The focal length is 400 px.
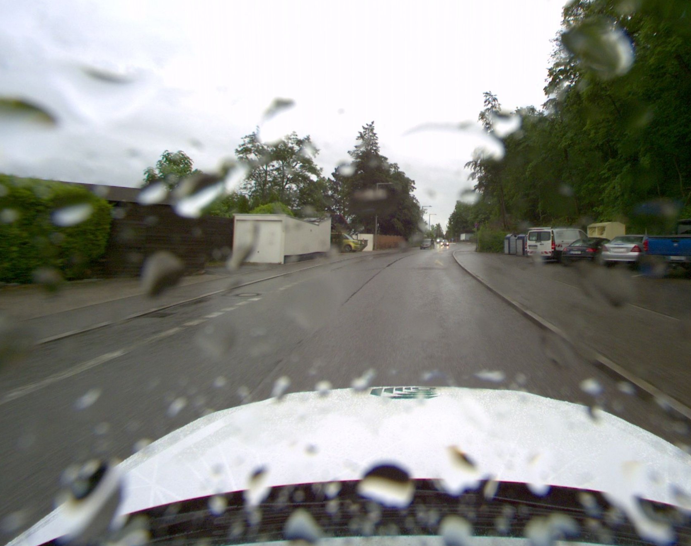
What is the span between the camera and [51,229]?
467 inches

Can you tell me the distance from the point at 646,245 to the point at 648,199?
1646 centimetres

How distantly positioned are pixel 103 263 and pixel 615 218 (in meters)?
26.9

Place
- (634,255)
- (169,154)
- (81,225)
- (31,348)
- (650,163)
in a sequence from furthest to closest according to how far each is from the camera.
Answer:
(169,154) > (650,163) > (634,255) > (81,225) > (31,348)

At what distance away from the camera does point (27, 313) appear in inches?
332

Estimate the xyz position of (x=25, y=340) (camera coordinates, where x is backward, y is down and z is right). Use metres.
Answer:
(-6.51, 0.91, -4.46)

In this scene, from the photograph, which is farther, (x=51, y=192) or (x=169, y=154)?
(x=169, y=154)

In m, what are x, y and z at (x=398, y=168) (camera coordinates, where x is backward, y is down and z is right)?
(-67.43, -17.79, 9.43)

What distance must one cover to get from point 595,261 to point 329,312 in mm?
14463

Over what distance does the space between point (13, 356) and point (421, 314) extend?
6.05m

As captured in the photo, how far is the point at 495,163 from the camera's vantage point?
141ft

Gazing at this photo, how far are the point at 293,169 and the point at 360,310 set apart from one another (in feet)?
138

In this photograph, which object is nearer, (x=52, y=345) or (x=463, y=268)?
(x=52, y=345)

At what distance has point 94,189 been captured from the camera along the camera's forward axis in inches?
563

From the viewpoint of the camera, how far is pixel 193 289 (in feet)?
38.4

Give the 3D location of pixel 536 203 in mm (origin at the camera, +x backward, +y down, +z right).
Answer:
(-41724, -7580, 21340)

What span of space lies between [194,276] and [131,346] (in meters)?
8.93

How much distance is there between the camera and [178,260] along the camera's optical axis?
610 inches

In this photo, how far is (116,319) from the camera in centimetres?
806

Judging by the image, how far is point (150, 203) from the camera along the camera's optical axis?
15.0m

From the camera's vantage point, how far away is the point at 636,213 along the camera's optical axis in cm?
2670

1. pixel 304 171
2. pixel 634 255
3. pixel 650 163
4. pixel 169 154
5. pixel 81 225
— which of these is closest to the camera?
pixel 81 225
